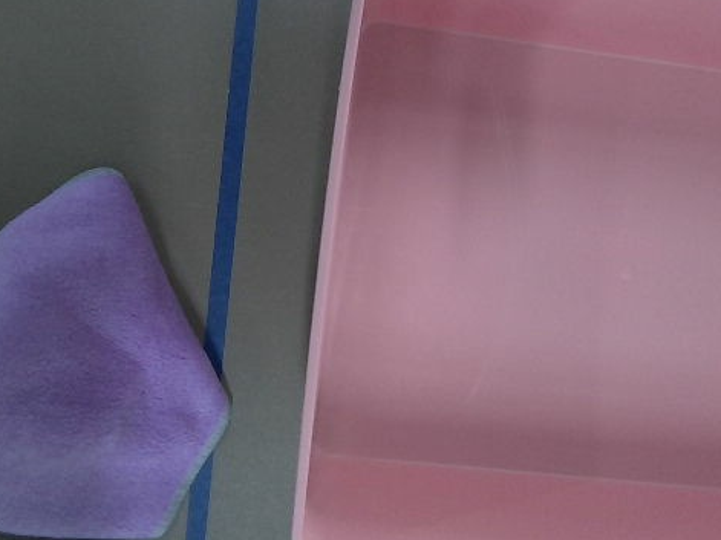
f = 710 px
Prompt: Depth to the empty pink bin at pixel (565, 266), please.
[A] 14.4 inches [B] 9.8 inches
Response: A

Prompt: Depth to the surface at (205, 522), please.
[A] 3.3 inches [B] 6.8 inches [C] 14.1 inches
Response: C

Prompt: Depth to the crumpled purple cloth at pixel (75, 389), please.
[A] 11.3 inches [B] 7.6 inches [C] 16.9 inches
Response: A

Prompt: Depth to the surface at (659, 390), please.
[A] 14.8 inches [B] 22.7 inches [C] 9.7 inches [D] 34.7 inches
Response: A

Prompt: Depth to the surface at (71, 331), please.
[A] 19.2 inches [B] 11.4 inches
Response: B

